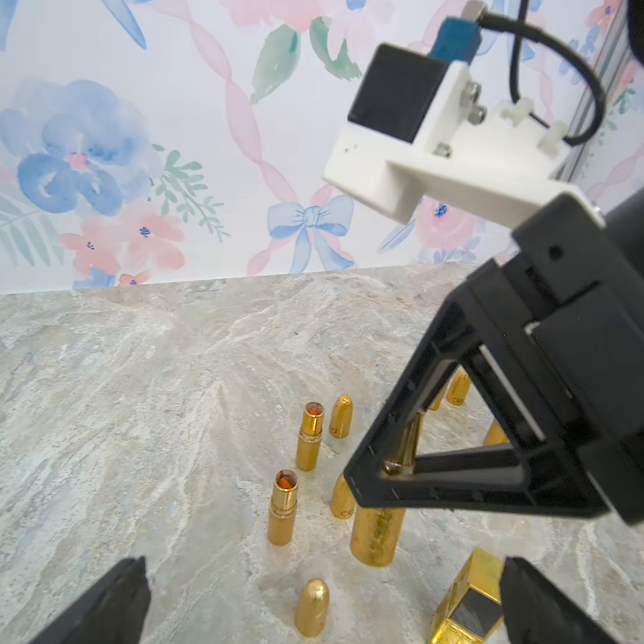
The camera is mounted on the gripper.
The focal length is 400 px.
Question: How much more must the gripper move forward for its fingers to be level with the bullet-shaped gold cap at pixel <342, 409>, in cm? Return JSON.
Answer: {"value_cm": 23.7}

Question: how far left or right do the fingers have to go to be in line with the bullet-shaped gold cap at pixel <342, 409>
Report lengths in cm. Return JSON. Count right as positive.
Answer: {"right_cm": 1.6}

